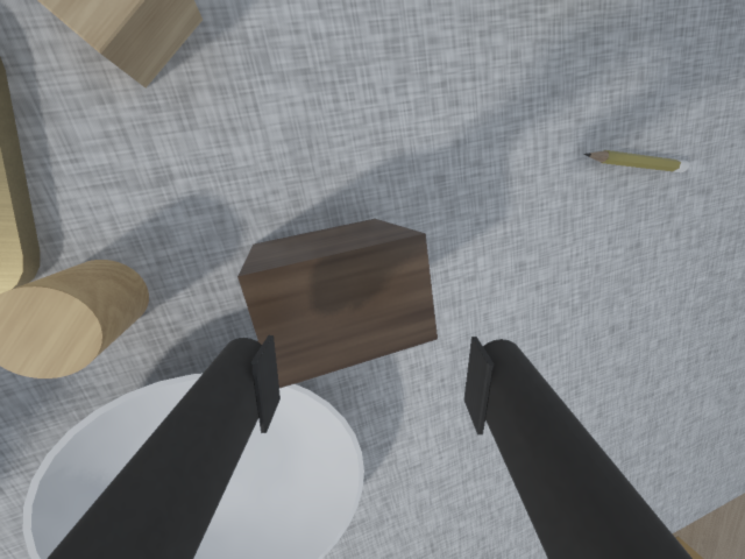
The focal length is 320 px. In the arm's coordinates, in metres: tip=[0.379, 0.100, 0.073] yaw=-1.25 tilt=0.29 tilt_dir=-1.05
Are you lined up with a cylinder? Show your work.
Cylinder: pixel (68, 318)
Where the gripper would land: (349, 324)
Offset right in the picture ≈ -0.102 m
Offset up in the picture ≈ 0.005 m
Picture right, in the arm's axes = (cos(yaw), sin(yaw)) = (cos(-1.25), sin(-1.25)) = (0.315, -0.949)
Picture up, in the arm's axes = (-sin(yaw), cos(yaw)) = (0.949, 0.315)
Move = offset right × picture right + offset up × picture up = -0.102 × (0.315, -0.949) + 0.005 × (0.949, 0.315) = (-0.027, 0.098) m
Target = tip + move = (0.379, 0.100) + (-0.027, 0.098) = (0.352, 0.198) m
Length of the move = √((-0.027)² + 0.098²) = 0.102 m
Lined up (within 0.02 m)? 0.102 ≥ 0.02, so no
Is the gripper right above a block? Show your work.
Block: pixel (340, 296)
Where the gripper would land: (349, 324)
Offset right in the picture ≈ -0.003 m
Offset up in the picture ≈ 0.013 m
Picture right, in the arm's axes = (cos(yaw), sin(yaw)) = (cos(-1.25), sin(-1.25)) = (0.315, -0.949)
Picture up, in the arm's axes = (-sin(yaw), cos(yaw)) = (0.949, 0.315)
Move = offset right × picture right + offset up × picture up = -0.003 × (0.315, -0.949) + 0.013 × (0.949, 0.315) = (0.011, 0.007) m
Target = tip + move = (0.379, 0.100) + (0.011, 0.007) = (0.390, 0.107) m
Length of the move = √(0.011² + 0.007²) = 0.013 m
Lined up (within 0.02 m)? 0.013 < 0.02, so yes
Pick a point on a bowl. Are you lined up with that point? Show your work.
Bowl: pixel (264, 495)
Where the gripper would land: (349, 324)
Offset right in the picture ≈ -0.047 m
Offset up in the picture ≈ -0.148 m
Picture right, in the arm's axes = (cos(yaw), sin(yaw)) = (cos(-1.25), sin(-1.25)) = (0.315, -0.949)
Picture up, in the arm's axes = (-sin(yaw), cos(yaw)) = (0.949, 0.315)
Move = offset right × picture right + offset up × picture up = -0.047 × (0.315, -0.949) + (-0.148) × (0.949, 0.315) = (-0.155, -0.002) m
Target = tip + move = (0.379, 0.100) + (-0.155, -0.002) = (0.224, 0.098) m
Length of the move = √((-0.155)² + (-0.002)²) = 0.155 m
Lined up (within 0.02 m)? 0.155 ≥ 0.02, so no
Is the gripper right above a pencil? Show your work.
Pencil: pixel (639, 161)
Where the gripper would land: (349, 324)
Offset right in the picture ≈ 0.222 m
Offset up in the picture ≈ 0.071 m
Picture right, in the arm's axes = (cos(yaw), sin(yaw)) = (cos(-1.25), sin(-1.25)) = (0.315, -0.949)
Picture up, in the arm's axes = (-sin(yaw), cos(yaw)) = (0.949, 0.315)
Move = offset right × picture right + offset up × picture up = 0.222 × (0.315, -0.949) + 0.071 × (0.949, 0.315) = (0.137, -0.188) m
Target = tip + move = (0.379, 0.100) + (0.137, -0.188) = (0.516, -0.088) m
Length of the move = √(0.137² + (-0.188)²) = 0.233 m
Lined up (within 0.02 m)? 0.233 ≥ 0.02, so no
